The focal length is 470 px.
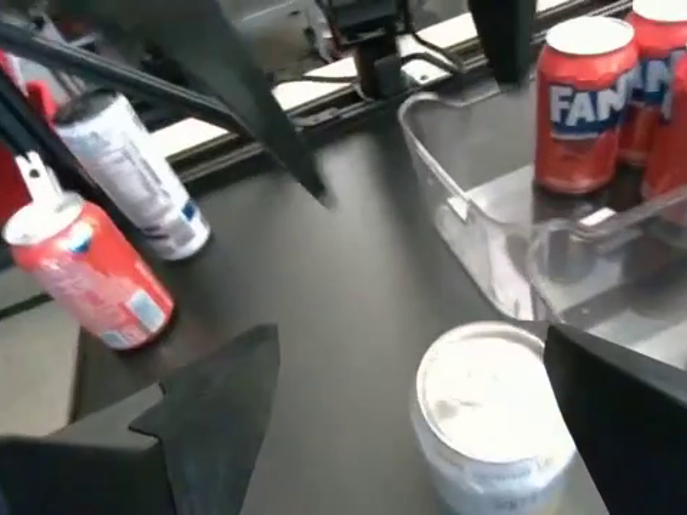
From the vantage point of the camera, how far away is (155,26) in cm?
9.9

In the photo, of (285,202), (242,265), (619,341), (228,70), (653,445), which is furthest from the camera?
(285,202)

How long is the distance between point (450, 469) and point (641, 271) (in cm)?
23.4

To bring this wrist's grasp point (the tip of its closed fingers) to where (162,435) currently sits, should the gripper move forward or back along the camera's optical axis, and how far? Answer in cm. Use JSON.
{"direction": "back", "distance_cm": 4.8}

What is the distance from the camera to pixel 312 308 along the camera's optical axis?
1.254ft

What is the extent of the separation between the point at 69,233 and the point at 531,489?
31.7cm

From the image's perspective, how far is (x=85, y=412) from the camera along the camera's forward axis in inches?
14.51

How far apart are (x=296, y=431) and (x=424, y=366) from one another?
0.506ft

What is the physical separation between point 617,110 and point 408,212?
187 millimetres

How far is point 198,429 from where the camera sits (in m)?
0.07

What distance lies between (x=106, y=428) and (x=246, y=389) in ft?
0.09

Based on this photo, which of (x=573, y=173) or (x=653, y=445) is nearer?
(x=653, y=445)

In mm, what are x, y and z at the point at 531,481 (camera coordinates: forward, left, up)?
(167, -70, -83)

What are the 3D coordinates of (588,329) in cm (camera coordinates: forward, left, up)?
(30.4, -16.7, -4.9)

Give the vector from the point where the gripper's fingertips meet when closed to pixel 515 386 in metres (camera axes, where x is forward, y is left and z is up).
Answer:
(0.066, -0.049, -0.030)

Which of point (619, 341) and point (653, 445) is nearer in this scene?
point (653, 445)

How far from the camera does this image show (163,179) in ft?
1.35

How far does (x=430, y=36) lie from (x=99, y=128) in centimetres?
47.4

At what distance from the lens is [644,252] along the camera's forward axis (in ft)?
0.97

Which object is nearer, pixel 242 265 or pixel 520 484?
pixel 520 484

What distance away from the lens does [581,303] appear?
1.046 feet

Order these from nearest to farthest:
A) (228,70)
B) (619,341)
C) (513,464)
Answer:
(228,70) < (513,464) < (619,341)

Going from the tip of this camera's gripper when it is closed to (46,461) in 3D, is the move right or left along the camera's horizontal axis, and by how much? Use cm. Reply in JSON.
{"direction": "left", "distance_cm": 4.3}

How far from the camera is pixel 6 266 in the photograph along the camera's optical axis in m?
0.53

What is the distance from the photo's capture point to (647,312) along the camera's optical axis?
0.30m

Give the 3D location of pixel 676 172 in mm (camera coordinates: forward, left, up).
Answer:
(304, -229, 59)

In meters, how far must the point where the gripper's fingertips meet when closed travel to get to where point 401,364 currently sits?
0.23
